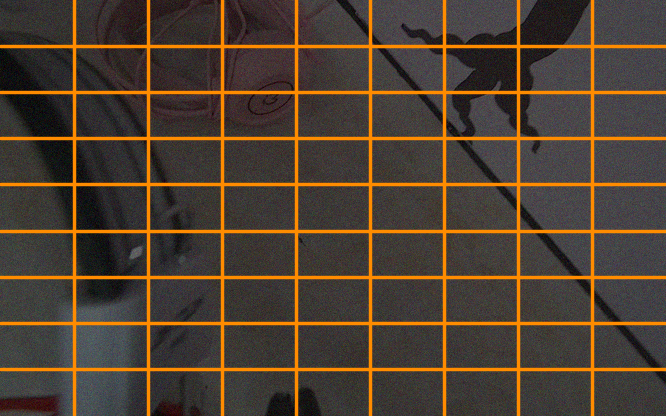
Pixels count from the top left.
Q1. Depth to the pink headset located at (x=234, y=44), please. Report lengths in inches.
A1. 13.7 in.

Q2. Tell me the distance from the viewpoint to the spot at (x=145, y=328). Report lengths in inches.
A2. 3.1 in.

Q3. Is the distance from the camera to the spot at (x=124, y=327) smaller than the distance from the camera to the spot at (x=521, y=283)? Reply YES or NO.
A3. YES.

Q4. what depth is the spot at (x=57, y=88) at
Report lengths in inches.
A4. 3.1 in.

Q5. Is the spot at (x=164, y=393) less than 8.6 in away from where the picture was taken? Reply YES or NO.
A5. YES.

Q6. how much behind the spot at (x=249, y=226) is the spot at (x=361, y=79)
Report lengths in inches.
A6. 5.7 in.

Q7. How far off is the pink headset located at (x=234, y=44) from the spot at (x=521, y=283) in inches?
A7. 17.6 in.

